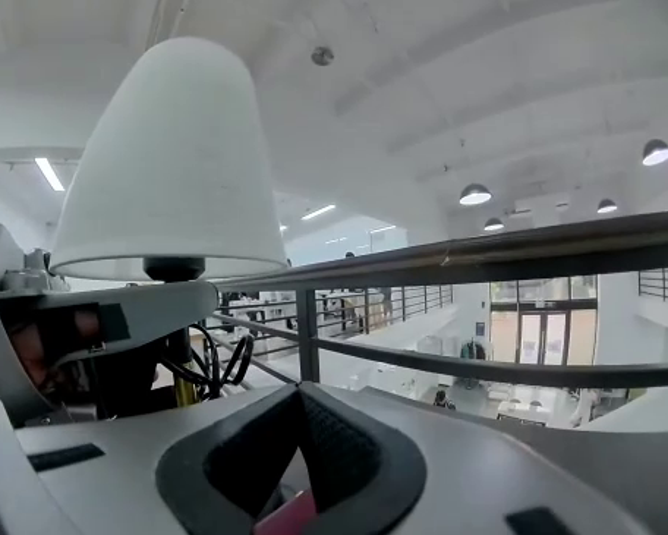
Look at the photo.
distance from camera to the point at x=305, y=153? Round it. 2.97 meters
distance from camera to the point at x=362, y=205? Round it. 3.96 meters
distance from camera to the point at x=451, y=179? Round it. 5.17 meters
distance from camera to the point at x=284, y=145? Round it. 2.72 meters
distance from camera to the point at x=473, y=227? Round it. 6.62 meters
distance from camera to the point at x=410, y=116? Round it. 3.35 meters
